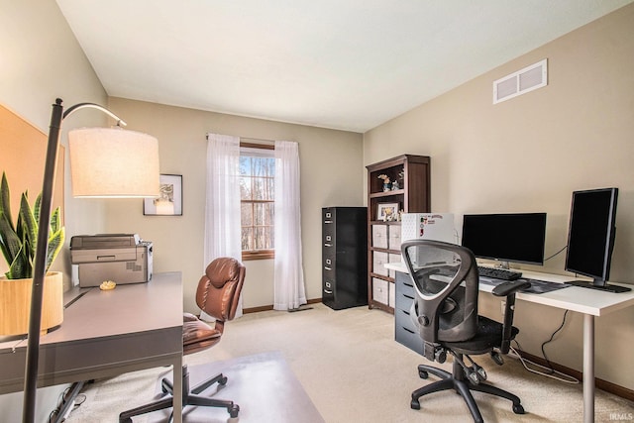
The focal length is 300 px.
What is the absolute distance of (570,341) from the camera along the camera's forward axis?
2285 mm

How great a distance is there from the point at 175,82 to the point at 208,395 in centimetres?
277

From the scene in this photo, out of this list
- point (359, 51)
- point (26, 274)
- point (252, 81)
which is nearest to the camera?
point (26, 274)

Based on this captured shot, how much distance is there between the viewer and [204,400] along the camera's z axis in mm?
1870

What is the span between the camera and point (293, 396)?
2076mm

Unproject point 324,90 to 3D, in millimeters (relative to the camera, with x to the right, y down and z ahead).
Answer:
(79, -1288, 3207)

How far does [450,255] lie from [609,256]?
98 cm

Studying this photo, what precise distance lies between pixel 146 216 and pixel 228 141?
4.24 feet

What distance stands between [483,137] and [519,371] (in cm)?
205

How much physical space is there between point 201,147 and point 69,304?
246 cm

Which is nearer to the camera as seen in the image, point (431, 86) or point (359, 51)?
point (359, 51)

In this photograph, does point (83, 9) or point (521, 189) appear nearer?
point (83, 9)

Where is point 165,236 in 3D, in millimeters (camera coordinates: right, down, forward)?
(-1750, 287, 3486)

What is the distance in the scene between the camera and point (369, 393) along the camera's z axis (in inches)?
82.6

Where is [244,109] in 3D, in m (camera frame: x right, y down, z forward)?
(-0.89, -1.25, 3.69)

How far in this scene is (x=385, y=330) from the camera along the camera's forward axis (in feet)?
10.7

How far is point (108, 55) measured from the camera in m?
2.49

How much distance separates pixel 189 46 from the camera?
2348 mm

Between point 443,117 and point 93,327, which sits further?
point 443,117

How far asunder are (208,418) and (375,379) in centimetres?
119

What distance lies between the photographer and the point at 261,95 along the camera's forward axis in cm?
329

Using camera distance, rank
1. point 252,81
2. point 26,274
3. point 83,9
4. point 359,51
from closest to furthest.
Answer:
point 26,274
point 83,9
point 359,51
point 252,81

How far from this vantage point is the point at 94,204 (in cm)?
283
